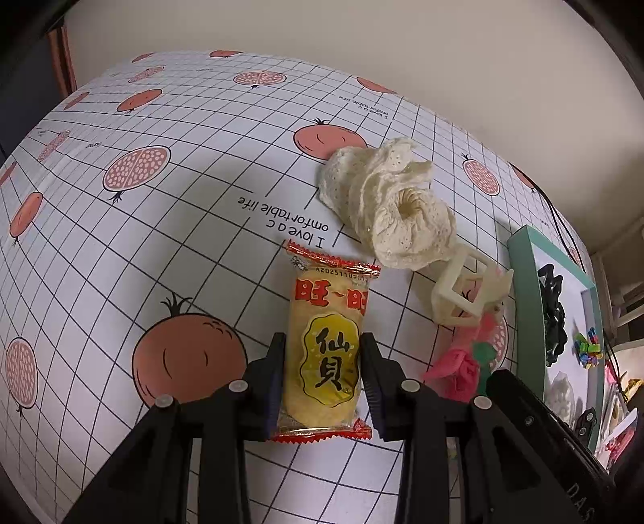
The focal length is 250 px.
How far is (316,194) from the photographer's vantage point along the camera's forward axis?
176mm

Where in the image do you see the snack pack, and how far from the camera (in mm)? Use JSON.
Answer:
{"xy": [326, 346], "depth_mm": 105}

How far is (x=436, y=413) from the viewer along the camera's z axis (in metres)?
0.062

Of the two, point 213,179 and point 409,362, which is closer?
point 409,362

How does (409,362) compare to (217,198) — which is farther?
(217,198)

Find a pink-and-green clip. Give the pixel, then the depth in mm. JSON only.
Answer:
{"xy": [459, 366], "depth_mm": 116}

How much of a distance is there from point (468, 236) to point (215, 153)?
23.3cm

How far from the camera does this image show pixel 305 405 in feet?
0.319

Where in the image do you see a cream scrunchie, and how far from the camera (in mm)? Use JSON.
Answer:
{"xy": [394, 214], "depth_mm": 140}

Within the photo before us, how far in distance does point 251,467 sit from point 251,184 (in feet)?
0.603

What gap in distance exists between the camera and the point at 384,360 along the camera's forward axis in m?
0.095

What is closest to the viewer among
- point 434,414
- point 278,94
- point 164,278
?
point 434,414

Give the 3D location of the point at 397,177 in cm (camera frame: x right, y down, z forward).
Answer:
(4.7, -6.1, 13.8)

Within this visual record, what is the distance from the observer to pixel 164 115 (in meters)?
0.193

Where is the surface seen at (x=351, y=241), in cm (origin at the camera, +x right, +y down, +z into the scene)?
(2.0, -2.4, 16.4)

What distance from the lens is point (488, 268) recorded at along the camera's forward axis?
134 millimetres

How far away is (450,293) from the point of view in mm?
131

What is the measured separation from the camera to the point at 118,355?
10.4cm

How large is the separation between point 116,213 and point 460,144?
403 mm

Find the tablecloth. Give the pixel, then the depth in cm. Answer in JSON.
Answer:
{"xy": [168, 250], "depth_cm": 13.7}

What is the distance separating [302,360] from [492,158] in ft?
1.297
